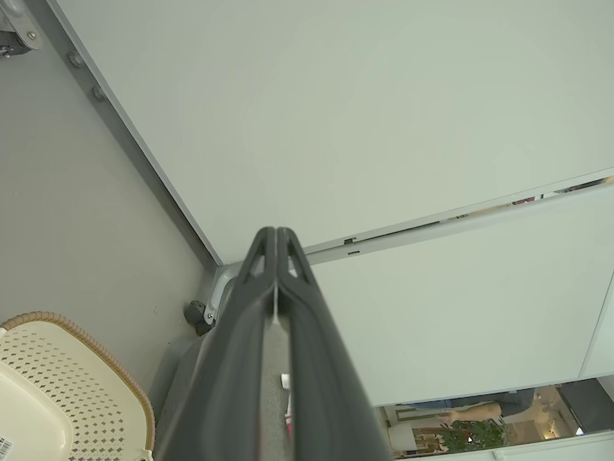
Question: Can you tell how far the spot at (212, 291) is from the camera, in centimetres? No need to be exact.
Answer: 96 centimetres.

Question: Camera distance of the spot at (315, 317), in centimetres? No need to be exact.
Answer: 7 centimetres.

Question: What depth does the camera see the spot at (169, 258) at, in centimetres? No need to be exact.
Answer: 84 centimetres.

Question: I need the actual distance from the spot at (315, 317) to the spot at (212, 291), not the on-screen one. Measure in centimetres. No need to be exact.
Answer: 95 centimetres.

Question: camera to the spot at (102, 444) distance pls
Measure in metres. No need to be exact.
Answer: 0.45 metres.

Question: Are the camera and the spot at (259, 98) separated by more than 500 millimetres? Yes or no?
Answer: Yes.

